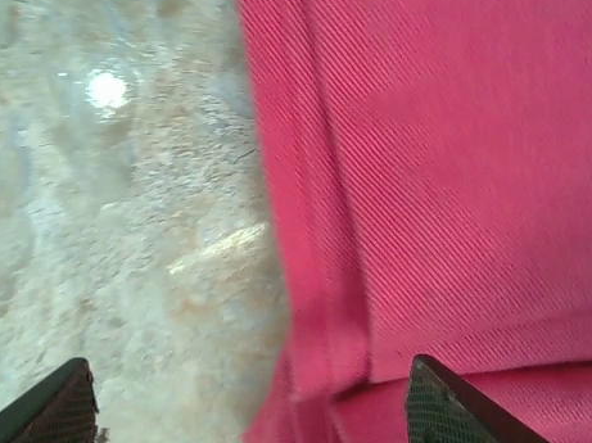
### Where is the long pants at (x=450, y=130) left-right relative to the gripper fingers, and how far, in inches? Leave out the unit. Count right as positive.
2.4

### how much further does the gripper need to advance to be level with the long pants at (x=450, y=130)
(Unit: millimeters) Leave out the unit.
78

